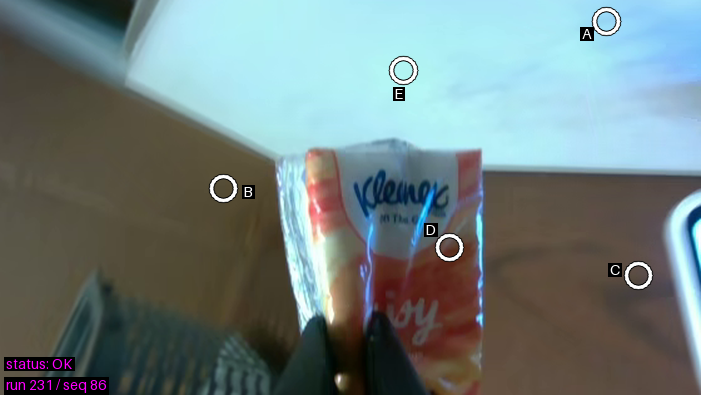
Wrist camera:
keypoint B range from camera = 86.8 cm
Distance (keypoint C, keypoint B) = 75.0 cm
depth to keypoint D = 9.8 cm
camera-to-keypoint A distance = 20.4 cm
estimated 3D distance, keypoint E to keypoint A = 15.1 cm
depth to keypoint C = 30.5 cm
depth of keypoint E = 32.8 cm
